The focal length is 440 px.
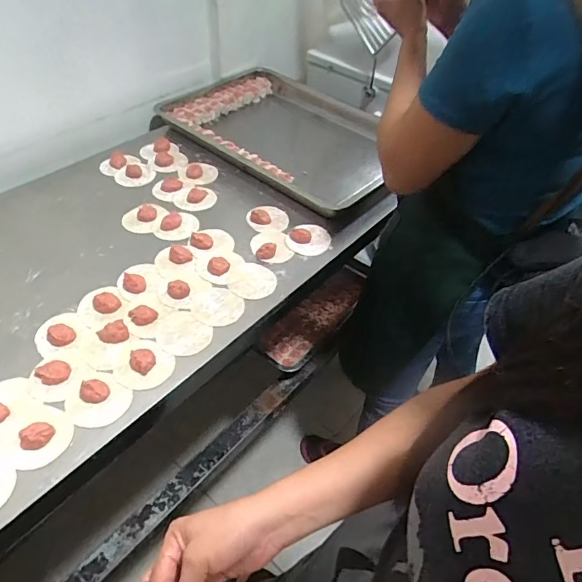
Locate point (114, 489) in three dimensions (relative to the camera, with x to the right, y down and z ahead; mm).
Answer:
(-503, 565, 1262)

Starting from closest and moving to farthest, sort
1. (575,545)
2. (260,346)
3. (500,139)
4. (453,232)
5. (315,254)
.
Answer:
(575,545), (500,139), (453,232), (315,254), (260,346)

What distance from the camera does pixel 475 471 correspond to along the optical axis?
0.700ft

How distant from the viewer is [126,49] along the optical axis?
1230 millimetres

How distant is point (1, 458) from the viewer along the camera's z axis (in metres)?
0.535

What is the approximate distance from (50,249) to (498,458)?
0.806 meters

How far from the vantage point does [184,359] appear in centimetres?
64.9

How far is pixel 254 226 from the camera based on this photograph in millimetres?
864

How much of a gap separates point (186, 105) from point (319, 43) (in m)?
0.480

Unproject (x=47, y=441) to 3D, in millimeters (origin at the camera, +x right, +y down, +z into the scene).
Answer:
(-303, 186, 550)

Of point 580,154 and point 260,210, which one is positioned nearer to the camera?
point 580,154

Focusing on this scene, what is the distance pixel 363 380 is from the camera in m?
1.039

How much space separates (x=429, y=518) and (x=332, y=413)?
1.225m

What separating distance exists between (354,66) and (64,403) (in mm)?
1143

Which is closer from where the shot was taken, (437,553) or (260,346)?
(437,553)

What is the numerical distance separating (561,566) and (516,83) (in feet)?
1.465

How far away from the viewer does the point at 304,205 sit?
889 mm

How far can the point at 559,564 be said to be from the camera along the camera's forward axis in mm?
171

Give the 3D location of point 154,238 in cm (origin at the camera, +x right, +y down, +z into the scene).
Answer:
(-25.4, -9.8, 82.7)

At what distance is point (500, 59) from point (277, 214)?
50.4cm

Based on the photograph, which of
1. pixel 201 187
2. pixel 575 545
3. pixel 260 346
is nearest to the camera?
pixel 575 545

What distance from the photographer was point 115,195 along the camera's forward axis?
3.063 feet
